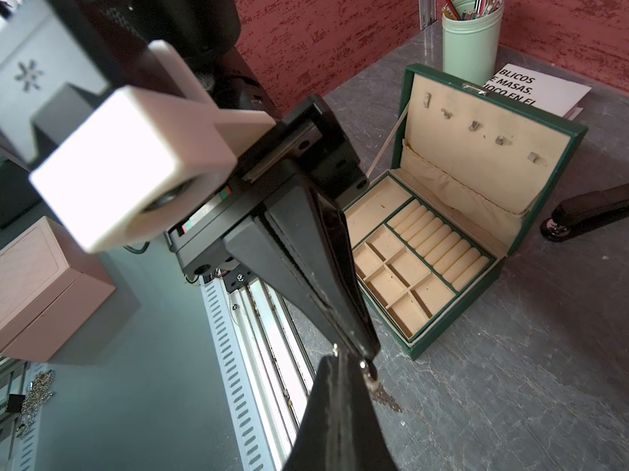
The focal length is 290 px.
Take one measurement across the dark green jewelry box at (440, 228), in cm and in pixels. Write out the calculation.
Real size ≈ 30.1 cm
Endpoints: (395, 336), (498, 95)
Size in pixels = √((498 − 395)² + (336 − 95)²) = 262 px
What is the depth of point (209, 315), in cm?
53.2
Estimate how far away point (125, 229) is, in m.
0.07
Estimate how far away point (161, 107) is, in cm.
6.4
